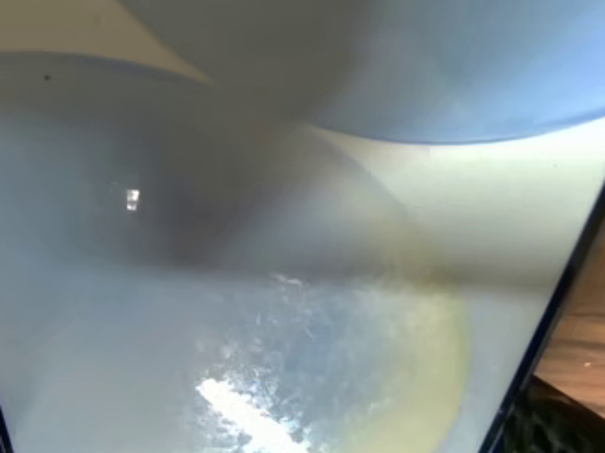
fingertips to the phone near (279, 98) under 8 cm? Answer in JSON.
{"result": true}
